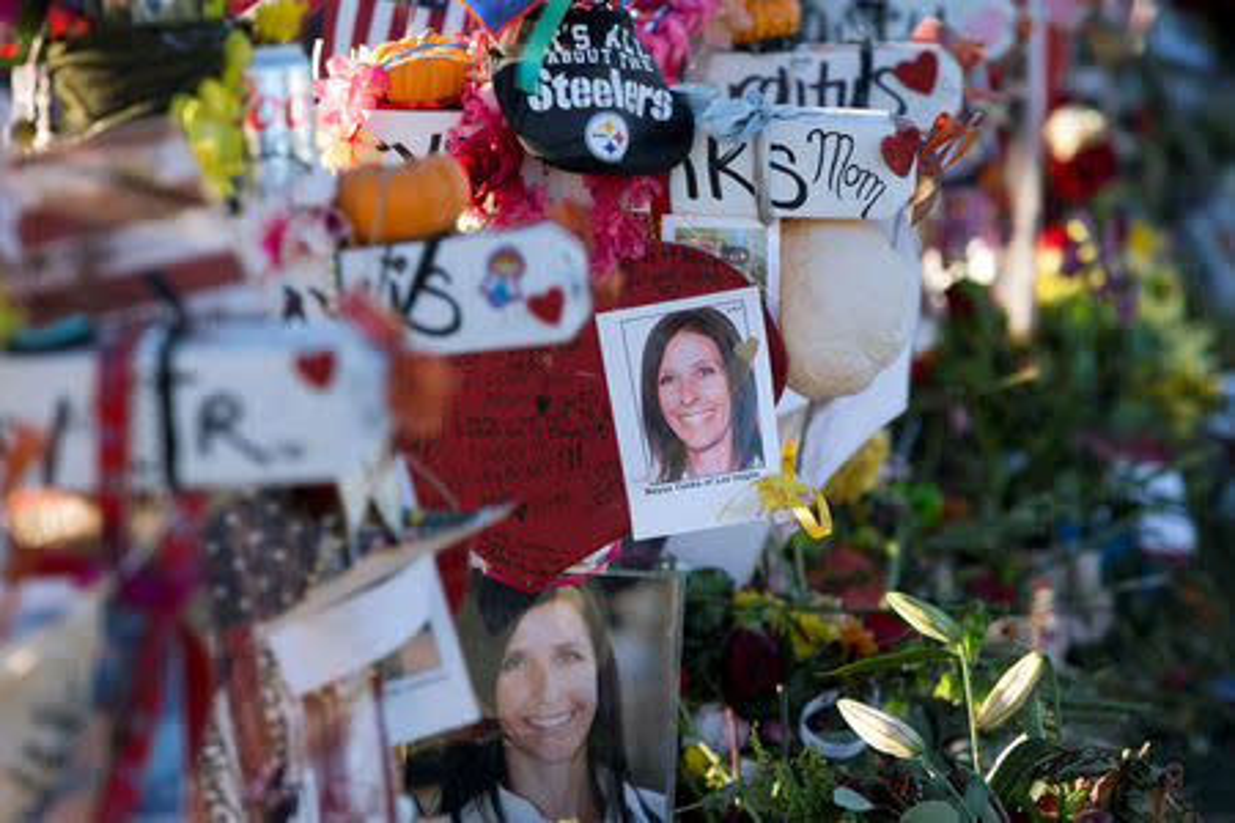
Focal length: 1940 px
the paper heart located at (553, 443) range from camera (cm) = 148
the photo with white border located at (690, 410) distance from lens (cm) = 149
the small orange pumpkin located at (402, 198) camera range (cm) = 126
point (322, 187) z distance from camera (cm) = 125
depth to point (226, 316) (cm) = 115
